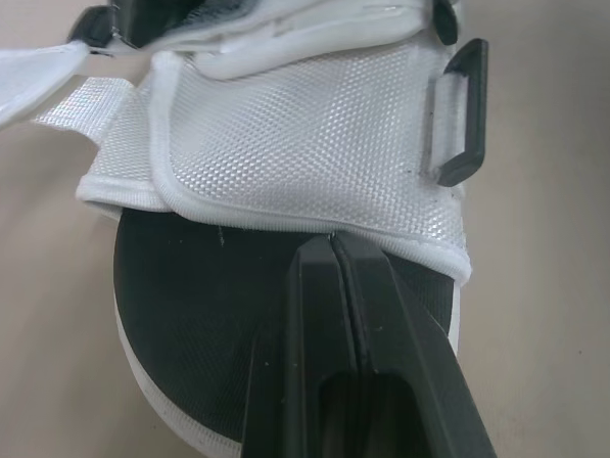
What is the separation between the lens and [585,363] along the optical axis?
9.9cm

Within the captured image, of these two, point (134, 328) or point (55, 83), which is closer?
point (134, 328)

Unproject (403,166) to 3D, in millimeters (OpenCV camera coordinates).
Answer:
(24, -16, 101)

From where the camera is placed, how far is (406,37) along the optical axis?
116 millimetres

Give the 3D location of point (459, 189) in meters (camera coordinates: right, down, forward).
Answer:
(0.041, -0.010, 0.107)

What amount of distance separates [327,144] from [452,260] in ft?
0.137

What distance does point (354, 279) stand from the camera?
0.067 m

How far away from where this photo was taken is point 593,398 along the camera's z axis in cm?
9.4

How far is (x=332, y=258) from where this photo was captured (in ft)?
0.232

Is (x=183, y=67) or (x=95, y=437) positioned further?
(x=183, y=67)

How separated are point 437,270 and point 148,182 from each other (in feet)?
0.264

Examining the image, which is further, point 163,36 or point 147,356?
point 163,36

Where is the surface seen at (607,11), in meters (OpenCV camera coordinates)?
(0.142, -0.102, 0.190)

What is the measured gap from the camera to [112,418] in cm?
10.3

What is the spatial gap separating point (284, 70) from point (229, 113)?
0.022 metres

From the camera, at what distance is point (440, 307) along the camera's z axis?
98 mm

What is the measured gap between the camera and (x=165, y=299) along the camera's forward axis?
0.337ft

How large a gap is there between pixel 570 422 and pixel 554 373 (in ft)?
0.037

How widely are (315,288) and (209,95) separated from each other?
0.086m

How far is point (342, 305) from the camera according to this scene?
63 millimetres

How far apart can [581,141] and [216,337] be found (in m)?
0.142
